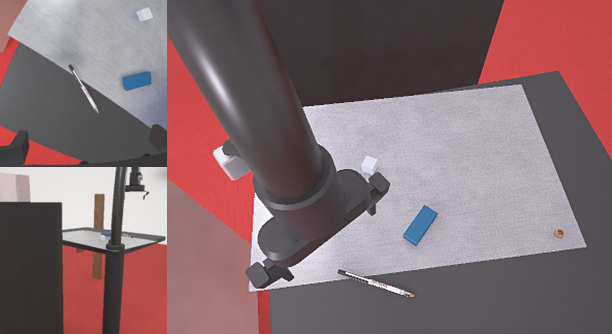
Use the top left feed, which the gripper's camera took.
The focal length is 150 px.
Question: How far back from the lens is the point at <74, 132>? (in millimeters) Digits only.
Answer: 384

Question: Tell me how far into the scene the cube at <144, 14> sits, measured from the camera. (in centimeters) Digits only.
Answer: 30.3

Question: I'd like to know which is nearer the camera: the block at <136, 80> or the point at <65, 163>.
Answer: block at <136, 80>

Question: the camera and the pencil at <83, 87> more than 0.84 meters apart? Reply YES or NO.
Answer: NO

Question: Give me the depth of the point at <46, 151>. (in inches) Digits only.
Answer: 54.5

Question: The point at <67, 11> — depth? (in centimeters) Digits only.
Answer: 30.2

